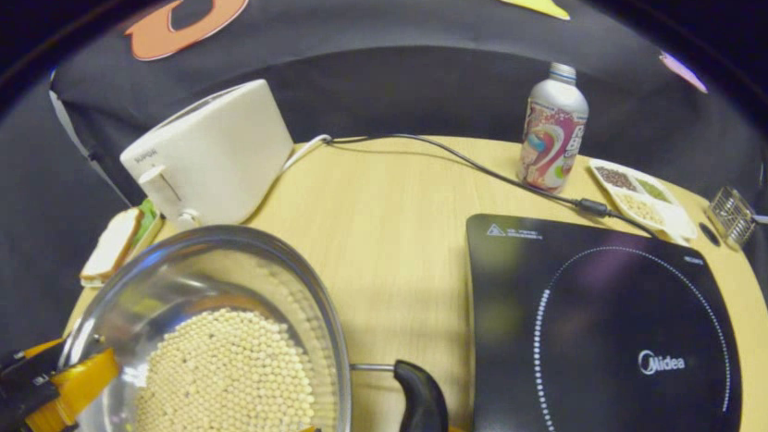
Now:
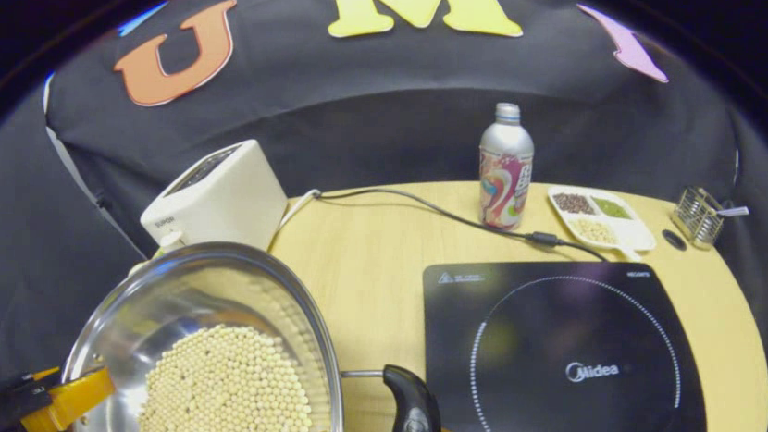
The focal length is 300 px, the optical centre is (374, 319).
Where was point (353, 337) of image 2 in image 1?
[368, 294]
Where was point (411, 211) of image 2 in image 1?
[438, 162]
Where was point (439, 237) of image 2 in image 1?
[472, 191]
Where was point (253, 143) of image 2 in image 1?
[260, 82]
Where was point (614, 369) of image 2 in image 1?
[681, 363]
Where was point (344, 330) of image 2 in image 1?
[358, 286]
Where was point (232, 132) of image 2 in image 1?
[236, 79]
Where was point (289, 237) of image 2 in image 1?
[292, 182]
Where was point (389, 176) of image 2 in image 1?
[410, 130]
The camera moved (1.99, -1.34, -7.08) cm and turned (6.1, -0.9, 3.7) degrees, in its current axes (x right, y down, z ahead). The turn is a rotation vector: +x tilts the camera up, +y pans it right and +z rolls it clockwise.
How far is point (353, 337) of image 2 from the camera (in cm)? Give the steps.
Match in image 1: (368, 294)
Lens distortion: small
Without the rotation = (368, 294) rotated by (-6.1, 0.9, -3.7) degrees = (372, 326)
Parallax in x = 372 - 353 = 19 px
Pixels from centre = 372 - 374 = -2 px
Depth = (focal length * move right - pixels from centre * move ahead) / parallax = (300 * 1.99 - (-2) * (-7.08)) / 19 = (597 - 14.16) / 19 = 582.84 / 19 = 30.7 cm
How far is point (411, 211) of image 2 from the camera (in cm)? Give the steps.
Match in image 1: (438, 162)
Lens distortion: too large to triangulate
Depth: about 43.4 cm
